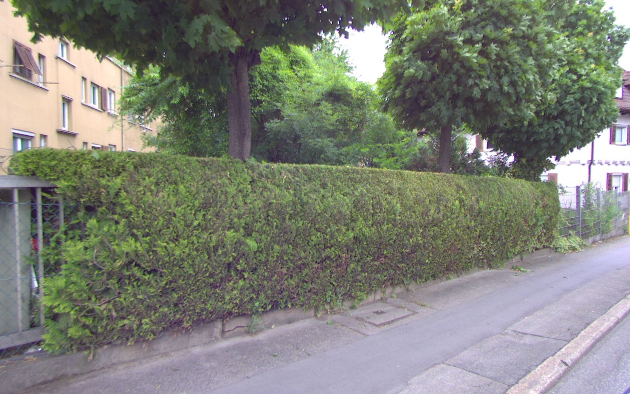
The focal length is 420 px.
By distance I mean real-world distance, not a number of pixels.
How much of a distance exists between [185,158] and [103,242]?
3.08 feet

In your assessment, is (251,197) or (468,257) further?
(468,257)

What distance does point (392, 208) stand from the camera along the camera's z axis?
17.5ft

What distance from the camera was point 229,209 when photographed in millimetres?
3601

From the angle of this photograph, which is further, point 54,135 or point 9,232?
point 54,135

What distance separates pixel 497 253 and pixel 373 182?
12.9ft

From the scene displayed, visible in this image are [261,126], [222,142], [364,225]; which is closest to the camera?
[364,225]

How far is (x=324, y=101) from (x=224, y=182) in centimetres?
736

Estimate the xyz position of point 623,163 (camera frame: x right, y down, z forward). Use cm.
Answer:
(1908, -199, 2730)

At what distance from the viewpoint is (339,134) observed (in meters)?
14.0

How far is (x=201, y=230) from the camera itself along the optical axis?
3.42 metres

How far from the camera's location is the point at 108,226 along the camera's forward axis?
297cm

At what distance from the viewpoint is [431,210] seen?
19.5ft

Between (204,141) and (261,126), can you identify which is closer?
(204,141)

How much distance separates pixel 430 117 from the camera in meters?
6.95

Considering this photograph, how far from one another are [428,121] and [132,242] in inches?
205

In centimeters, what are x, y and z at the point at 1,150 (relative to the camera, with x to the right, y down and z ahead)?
(-1015, -146, 1304)

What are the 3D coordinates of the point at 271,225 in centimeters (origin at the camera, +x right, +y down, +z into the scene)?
(-41, 26, 394)

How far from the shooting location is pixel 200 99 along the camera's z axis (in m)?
12.1

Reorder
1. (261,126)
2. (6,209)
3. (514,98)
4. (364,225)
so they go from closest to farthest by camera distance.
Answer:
1. (6,209)
2. (364,225)
3. (514,98)
4. (261,126)

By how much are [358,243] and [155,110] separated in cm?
827

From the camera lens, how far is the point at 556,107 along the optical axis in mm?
9093

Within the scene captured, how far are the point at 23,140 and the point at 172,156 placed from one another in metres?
15.0
